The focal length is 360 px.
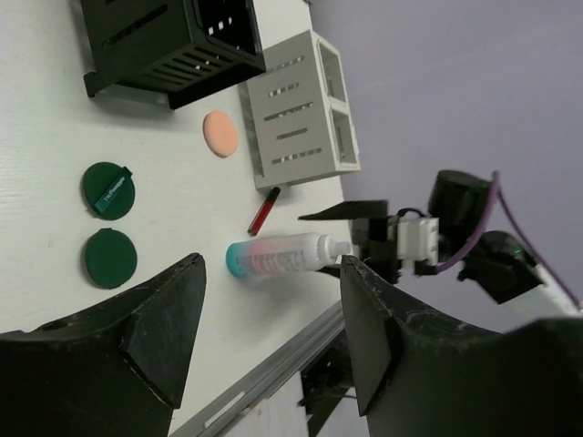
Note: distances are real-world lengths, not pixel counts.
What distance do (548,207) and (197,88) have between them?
2.301 ft

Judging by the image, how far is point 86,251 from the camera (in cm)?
29.5

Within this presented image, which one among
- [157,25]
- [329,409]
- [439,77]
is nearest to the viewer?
[157,25]

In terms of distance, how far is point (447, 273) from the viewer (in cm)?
81.2

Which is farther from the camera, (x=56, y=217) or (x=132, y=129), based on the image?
(x=132, y=129)

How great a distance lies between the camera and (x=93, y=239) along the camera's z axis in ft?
0.994

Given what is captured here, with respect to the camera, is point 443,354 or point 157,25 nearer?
point 443,354

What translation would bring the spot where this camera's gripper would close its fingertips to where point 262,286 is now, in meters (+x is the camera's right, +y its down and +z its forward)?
(-0.026, 0.076, 0.365)

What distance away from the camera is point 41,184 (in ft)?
0.913

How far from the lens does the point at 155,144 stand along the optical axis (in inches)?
15.06

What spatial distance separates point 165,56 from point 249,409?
405 mm

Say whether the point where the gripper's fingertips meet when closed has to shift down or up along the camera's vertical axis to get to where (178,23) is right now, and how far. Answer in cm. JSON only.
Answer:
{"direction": "up", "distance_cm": 16.4}

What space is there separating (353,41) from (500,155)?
1.375ft

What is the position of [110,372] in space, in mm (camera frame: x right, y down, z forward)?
(-34, 30, 69)

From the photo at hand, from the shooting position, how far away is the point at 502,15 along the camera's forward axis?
2.301 feet

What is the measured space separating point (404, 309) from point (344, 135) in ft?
1.616

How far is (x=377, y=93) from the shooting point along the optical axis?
0.830 metres

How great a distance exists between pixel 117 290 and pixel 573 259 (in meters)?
0.803

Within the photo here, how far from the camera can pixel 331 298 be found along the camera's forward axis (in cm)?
70.6

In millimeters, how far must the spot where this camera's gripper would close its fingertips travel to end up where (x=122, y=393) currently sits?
83

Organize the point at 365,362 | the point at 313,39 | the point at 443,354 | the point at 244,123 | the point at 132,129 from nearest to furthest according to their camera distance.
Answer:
1. the point at 443,354
2. the point at 365,362
3. the point at 132,129
4. the point at 313,39
5. the point at 244,123

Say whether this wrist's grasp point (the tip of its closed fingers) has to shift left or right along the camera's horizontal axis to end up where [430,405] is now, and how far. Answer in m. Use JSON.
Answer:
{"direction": "right", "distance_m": 0.030}

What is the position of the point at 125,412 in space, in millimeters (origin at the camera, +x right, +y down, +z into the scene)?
(-35, 41, 77)

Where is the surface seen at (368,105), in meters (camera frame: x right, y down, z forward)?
(0.198, -0.276, 0.842)

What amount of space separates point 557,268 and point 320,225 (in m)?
0.480

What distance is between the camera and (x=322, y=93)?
18.35 inches

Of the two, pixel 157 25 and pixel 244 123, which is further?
pixel 244 123
